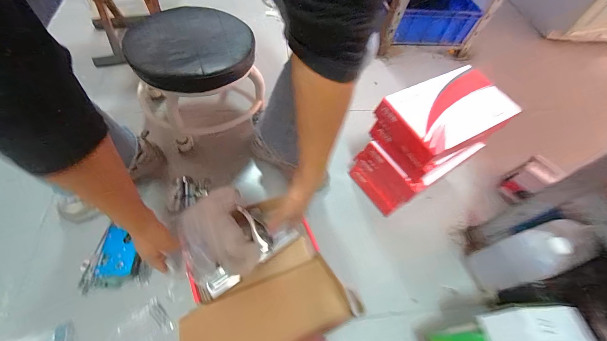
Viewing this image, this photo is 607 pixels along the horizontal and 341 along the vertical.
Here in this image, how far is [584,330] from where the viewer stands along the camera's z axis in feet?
1.464

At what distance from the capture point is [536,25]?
1382mm

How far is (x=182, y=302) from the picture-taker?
547 mm

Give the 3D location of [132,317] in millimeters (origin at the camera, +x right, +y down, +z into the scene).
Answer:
(-330, 284, 525)

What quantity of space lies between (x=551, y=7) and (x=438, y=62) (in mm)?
750

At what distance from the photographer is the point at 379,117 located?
569mm

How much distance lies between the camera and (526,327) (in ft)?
1.376

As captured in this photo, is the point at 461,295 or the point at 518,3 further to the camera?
the point at 518,3

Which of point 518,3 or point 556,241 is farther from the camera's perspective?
point 518,3

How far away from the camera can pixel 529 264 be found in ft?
1.626

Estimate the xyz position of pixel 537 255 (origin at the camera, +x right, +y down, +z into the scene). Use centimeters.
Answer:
(41.6, 15.2, 48.5)

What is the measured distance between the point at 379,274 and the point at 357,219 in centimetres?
14.0

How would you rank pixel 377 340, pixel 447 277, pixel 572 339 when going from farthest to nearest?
pixel 447 277 → pixel 377 340 → pixel 572 339

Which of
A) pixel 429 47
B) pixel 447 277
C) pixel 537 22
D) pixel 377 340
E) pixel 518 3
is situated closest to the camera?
pixel 377 340

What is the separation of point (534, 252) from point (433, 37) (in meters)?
0.958

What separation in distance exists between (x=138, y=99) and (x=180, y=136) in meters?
0.135

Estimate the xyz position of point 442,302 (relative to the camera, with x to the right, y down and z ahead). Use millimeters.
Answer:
(304, 289, 597)

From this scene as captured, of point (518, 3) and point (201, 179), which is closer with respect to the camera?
point (201, 179)

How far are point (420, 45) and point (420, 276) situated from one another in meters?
0.957

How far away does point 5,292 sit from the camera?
54.1cm

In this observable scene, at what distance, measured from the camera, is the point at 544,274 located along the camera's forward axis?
0.468m

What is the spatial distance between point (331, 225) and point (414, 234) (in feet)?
0.718

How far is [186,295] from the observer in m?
0.555
